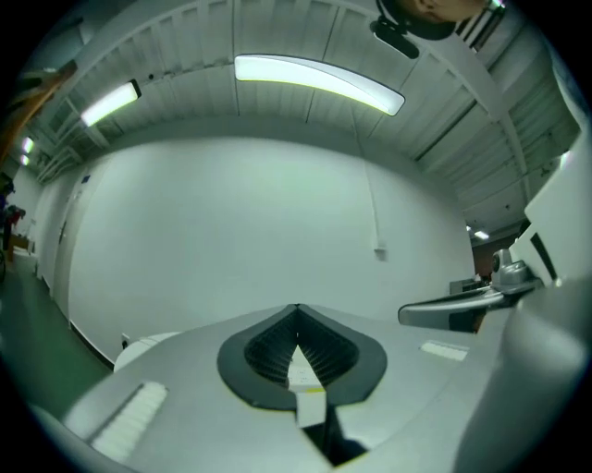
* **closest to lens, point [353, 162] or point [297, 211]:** point [297, 211]
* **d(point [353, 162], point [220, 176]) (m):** 1.119
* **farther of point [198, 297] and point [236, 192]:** point [236, 192]
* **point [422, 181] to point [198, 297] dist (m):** 2.353
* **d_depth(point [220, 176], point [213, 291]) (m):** 0.222
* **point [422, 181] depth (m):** 1.259
